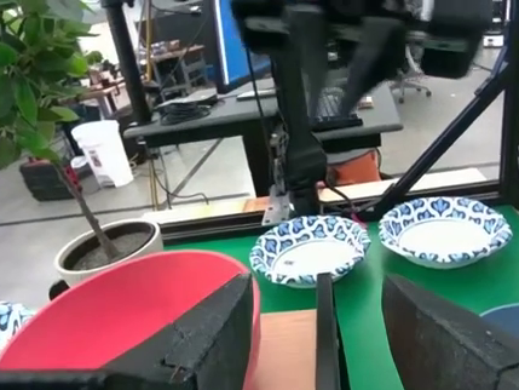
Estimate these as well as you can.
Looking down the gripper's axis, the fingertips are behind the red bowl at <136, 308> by 5.8 inches.
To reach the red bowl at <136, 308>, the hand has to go left.
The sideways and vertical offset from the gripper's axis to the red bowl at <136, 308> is 4.6 inches to the left and 3.9 inches down.
